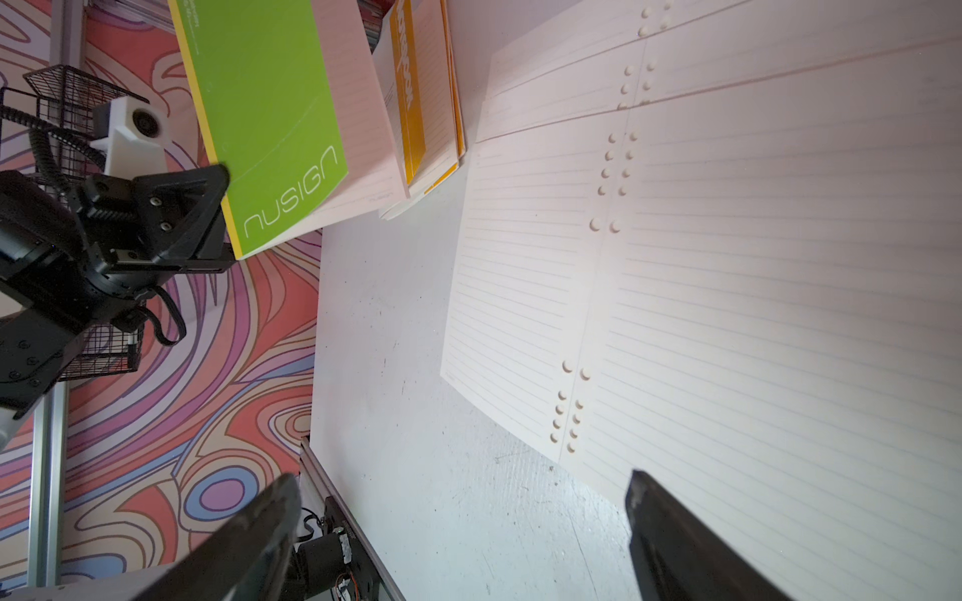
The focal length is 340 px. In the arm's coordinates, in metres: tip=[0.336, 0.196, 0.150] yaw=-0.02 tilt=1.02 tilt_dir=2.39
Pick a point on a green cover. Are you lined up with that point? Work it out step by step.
Green cover: at (255, 61)
Going straight down, the gripper lands at: (665, 428)
Offset right in the image ≈ -0.181 m
Offset up in the image ≈ 0.224 m
Image right, in the arm's axes = (cos(yaw), sin(yaw)) = (cos(-0.02), sin(-0.02)) = (1.000, -0.020)
Image up, in the arm's axes = (-sin(yaw), cos(yaw)) = (0.020, 1.000)
Move = offset right · image right + offset up · image up = -0.181 · (1.000, -0.020) + 0.224 · (0.020, 1.000) = (-0.177, 0.228) m
Goal = tip + move = (0.336, 0.196) + (-0.177, 0.228) = (0.159, 0.424) m
Length of the move = √((-0.177)² + 0.228²) = 0.289 m
Lined up (within 0.02 m)? 0.289 ≥ 0.02, so no
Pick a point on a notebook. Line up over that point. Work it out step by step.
Notebook: at (706, 316)
Going straight down, the gripper lands at: (665, 428)
Offset right in the image ≈ 0.024 m
Offset up in the image ≈ 0.054 m
Image right, in the arm's axes = (cos(yaw), sin(yaw)) = (cos(-0.02), sin(-0.02)) = (1.000, -0.020)
Image up, in the arm's axes = (-sin(yaw), cos(yaw)) = (0.020, 1.000)
Move = offset right · image right + offset up · image up = 0.024 · (1.000, -0.020) + 0.054 · (0.020, 1.000) = (0.025, 0.054) m
Goal = tip + move = (0.336, 0.196) + (0.025, 0.054) = (0.361, 0.250) m
Length of the move = √(0.025² + 0.054²) = 0.060 m
Lined up to begin with (within 0.02 m)? 0.060 ≥ 0.02, so no
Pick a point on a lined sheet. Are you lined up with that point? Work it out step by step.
Lined sheet: at (773, 351)
Going straight down, the gripper lands at: (665, 428)
Offset right in the image ≈ 0.047 m
Offset up in the image ≈ 0.038 m
Image right, in the arm's axes = (cos(yaw), sin(yaw)) = (cos(-0.02), sin(-0.02)) = (1.000, -0.020)
Image up, in the arm's axes = (-sin(yaw), cos(yaw)) = (0.020, 1.000)
Move = offset right · image right + offset up · image up = 0.047 · (1.000, -0.020) + 0.038 · (0.020, 1.000) = (0.048, 0.037) m
Goal = tip + move = (0.336, 0.196) + (0.048, 0.037) = (0.384, 0.233) m
Length of the move = √(0.048² + 0.037²) = 0.061 m
Lined up (within 0.02 m)? 0.061 ≥ 0.02, so no
